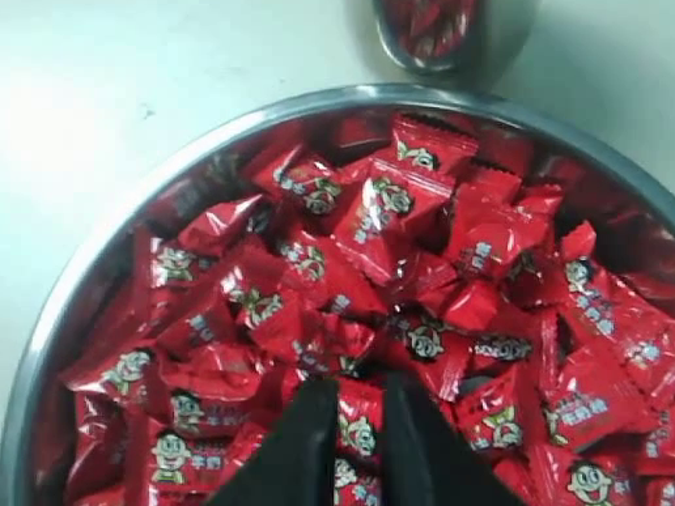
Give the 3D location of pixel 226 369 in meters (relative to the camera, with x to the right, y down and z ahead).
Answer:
(-0.036, 0.038, 0.213)

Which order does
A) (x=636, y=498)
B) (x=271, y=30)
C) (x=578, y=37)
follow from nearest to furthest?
(x=636, y=498) < (x=578, y=37) < (x=271, y=30)

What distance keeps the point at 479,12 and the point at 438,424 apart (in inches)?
5.73

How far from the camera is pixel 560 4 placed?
261 millimetres

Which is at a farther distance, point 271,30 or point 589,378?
point 271,30

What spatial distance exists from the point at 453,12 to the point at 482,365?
4.44 inches

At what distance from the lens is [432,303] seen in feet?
0.66

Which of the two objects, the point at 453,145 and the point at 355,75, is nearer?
the point at 453,145

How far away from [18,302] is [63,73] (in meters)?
0.10

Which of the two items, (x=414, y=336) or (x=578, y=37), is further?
(x=578, y=37)

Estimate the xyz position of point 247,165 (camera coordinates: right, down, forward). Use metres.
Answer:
(-0.032, -0.031, 0.230)

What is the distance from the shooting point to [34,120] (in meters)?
0.28

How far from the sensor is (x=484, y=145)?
0.729 ft

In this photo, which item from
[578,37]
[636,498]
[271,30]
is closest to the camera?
[636,498]

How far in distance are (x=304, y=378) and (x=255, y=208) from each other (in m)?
0.06

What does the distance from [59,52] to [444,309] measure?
0.21 m

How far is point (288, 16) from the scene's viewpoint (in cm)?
27.8

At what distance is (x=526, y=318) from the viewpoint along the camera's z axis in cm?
21.1

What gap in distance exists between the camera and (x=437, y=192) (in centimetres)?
21.3

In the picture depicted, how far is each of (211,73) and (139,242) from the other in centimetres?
9.0

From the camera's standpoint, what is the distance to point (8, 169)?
27.7 cm

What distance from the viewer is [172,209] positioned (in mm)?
230

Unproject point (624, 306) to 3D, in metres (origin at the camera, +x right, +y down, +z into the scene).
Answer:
(0.091, 0.017, 0.202)
